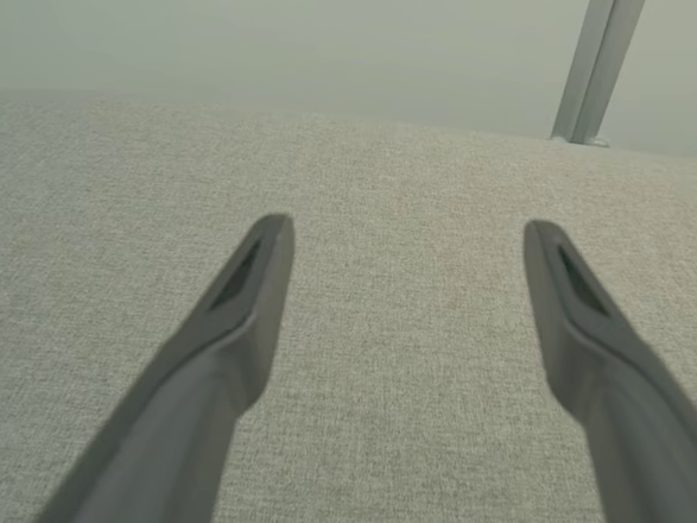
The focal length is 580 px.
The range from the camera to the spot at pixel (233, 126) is 39.7 cm.
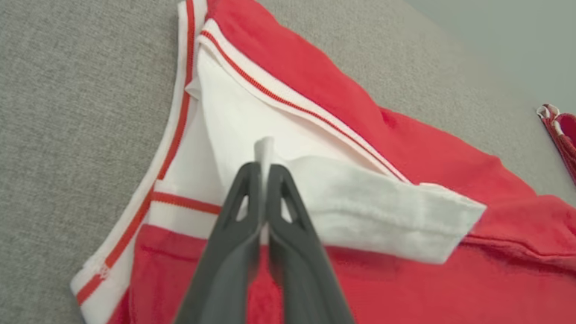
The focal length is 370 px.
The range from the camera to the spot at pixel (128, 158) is 13.2 cm.
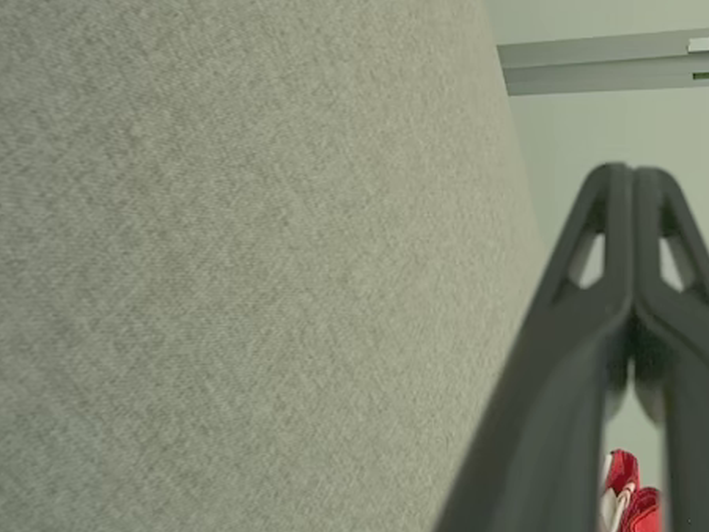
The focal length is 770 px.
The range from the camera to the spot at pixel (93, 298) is 17.6 cm.
